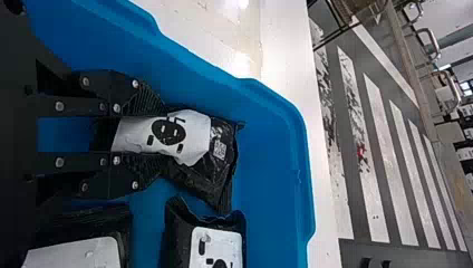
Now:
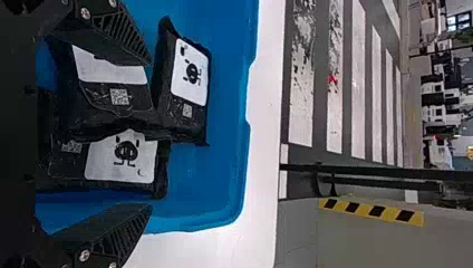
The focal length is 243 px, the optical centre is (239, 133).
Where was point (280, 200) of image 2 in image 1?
out of view
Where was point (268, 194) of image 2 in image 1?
out of view
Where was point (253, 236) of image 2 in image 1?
out of view
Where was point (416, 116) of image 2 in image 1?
[463, 187]
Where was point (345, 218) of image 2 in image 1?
out of view
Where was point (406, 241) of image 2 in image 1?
out of view
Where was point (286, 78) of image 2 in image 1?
hidden
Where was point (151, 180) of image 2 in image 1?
out of view
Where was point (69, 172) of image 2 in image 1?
out of view
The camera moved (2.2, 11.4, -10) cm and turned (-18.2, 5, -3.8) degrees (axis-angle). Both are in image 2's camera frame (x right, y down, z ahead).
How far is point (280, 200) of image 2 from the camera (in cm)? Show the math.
In image 1: out of view, so can't triangulate
Estimated depth ≈ 177.1 cm
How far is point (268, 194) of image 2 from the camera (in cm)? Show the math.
In image 1: out of view, so can't triangulate
Estimated depth ≈ 45.0 cm
